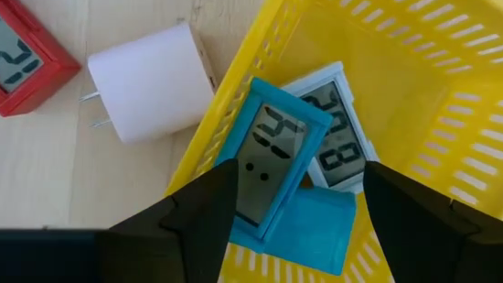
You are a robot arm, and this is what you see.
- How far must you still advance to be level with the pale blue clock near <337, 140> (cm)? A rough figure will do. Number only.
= 3
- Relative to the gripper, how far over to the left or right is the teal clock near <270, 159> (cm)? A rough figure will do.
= left: 1
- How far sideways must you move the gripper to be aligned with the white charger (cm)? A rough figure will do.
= left: 6
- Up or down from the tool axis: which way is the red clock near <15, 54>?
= up
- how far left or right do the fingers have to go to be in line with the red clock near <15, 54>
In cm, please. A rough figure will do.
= left: 12
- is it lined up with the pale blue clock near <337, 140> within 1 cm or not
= no
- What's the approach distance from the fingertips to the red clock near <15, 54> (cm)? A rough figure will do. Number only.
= 3
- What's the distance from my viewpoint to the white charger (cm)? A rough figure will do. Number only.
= 12
